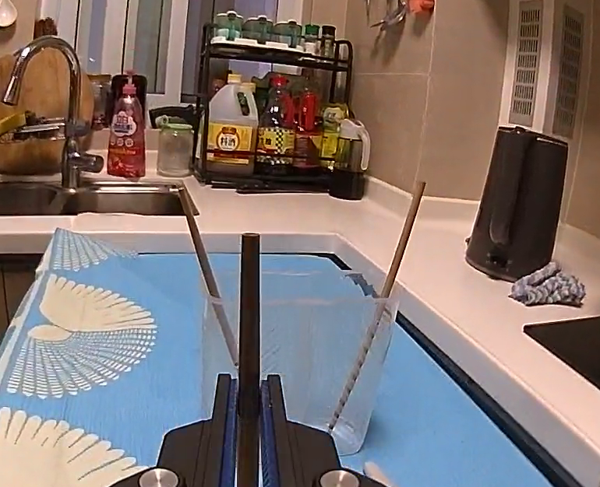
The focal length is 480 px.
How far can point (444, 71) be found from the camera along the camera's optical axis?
0.957 meters

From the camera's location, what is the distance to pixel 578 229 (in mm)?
982

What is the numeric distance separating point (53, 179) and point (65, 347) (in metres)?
0.792

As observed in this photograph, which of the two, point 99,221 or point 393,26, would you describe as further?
point 393,26

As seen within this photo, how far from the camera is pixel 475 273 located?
75.4 cm

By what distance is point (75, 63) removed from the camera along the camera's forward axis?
3.213 ft

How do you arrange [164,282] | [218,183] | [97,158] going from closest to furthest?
[164,282] → [97,158] → [218,183]

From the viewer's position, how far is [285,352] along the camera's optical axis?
1.131 ft

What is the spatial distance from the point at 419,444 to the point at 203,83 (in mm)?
1017

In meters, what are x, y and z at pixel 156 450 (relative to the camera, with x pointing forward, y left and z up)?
(0.356, 0.116, -0.170)

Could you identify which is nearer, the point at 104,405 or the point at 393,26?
the point at 104,405

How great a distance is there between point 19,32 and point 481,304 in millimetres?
1250

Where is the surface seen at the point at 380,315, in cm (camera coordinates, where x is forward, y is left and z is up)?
(35.9, -6.2, -5.4)

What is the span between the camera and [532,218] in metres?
0.696

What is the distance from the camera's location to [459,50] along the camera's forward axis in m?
0.952

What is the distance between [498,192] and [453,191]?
1.190 feet

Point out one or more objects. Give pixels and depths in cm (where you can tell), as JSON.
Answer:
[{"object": "clear plastic holder", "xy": [363, 369]}, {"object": "bottle rack", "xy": [276, 55], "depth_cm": 118.6}, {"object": "black kettle", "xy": [523, 222], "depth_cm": 69.8}, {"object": "blue cloth", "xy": [79, 432], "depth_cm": 35.3}]

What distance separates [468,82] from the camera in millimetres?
983
